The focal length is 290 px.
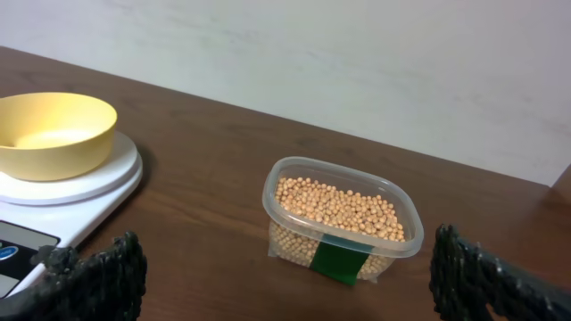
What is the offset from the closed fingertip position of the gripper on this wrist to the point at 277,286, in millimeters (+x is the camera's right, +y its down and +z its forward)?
(-5, 88, 182)

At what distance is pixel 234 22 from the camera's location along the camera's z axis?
0.540 meters

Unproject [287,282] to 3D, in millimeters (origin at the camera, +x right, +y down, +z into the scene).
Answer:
(5, 121, 282)

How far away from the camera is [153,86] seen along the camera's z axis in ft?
2.034

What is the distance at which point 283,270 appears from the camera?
0.293 m

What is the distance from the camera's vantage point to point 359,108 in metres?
0.603

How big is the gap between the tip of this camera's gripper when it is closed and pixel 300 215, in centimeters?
18.9

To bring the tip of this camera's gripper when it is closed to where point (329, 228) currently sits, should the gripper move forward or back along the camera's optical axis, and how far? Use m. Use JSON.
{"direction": "forward", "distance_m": 0.163}

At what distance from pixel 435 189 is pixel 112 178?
0.489 metres

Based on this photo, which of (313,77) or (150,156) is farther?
(313,77)

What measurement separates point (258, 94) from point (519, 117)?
1.755ft

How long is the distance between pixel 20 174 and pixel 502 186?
73.2 cm

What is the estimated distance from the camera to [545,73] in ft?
1.764

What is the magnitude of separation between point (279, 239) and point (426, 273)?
17.8 centimetres

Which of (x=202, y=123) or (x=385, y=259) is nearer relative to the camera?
(x=385, y=259)

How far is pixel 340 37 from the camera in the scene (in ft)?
1.762

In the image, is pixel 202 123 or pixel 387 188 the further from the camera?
pixel 202 123

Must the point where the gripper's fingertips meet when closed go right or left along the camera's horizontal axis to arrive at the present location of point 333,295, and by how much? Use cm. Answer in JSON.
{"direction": "right", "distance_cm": 4.9}

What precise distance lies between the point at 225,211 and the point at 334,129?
356 mm

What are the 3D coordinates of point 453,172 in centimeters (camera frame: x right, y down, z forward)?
(34.3, 2.7, 57.6)

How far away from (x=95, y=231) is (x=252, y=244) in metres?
0.159

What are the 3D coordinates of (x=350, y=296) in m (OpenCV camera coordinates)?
(0.066, 0.135, 0.282)

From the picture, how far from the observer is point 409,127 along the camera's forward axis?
61.3 centimetres

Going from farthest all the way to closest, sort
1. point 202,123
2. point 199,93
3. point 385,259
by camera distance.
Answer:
point 199,93
point 202,123
point 385,259

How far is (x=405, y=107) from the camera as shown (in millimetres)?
593

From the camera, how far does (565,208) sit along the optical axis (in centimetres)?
53.8

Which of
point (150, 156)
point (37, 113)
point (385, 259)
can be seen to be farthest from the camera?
point (150, 156)
